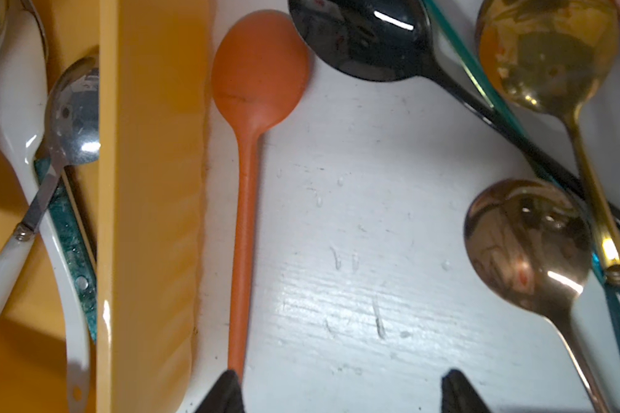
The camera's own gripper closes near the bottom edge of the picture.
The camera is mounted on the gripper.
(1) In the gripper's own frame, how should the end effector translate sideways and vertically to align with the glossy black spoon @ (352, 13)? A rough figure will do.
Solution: Right by 1 centimetre, up by 7 centimetres
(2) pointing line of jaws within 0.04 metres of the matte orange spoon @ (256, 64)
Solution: No
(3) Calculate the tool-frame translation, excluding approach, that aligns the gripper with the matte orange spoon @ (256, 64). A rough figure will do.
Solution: Left by 3 centimetres, then up by 5 centimetres
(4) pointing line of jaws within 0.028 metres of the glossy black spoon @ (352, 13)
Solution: No
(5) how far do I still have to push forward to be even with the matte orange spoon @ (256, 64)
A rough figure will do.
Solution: 9 centimetres
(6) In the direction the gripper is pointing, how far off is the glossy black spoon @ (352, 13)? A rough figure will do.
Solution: 8 centimetres
